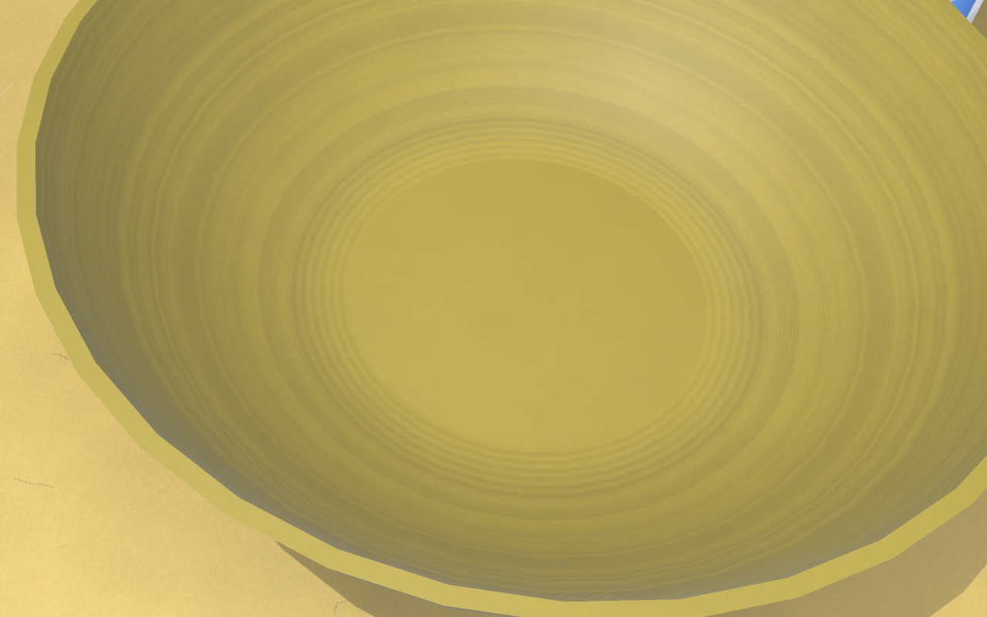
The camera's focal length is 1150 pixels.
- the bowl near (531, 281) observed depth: 25 cm
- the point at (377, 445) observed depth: 22 cm
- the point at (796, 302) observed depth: 25 cm
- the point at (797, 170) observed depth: 26 cm
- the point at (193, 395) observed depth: 20 cm
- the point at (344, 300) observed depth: 24 cm
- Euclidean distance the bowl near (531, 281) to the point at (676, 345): 3 cm
